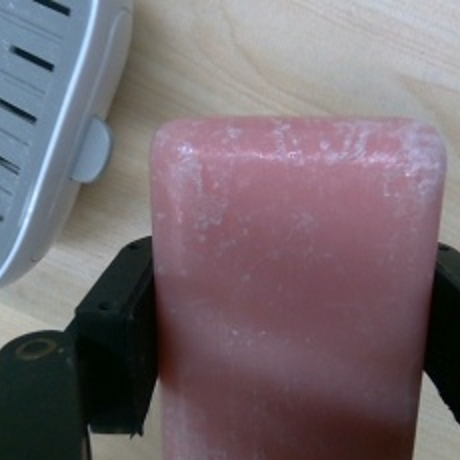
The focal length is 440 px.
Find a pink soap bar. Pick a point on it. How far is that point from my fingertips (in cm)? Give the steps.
Where the fingertips would meet: at (281, 273), depth ≈ 11.2 cm
Pink soap bar: at (297, 201), depth ≈ 7.1 cm
Forward = object depth - fingertip depth = 7.1 - 11.2 = -4.1 cm
Right of the fingertips ≈ -0.1 cm
Down from the fingertips ≈ -1.5 cm
Distance = √(forward² + right² + down²) = √((-4.1)² + (-0.1)² + (-1.5)²) = 4.4 cm
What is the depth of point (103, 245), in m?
0.181
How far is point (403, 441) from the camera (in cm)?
8.2
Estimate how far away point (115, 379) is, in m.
0.073
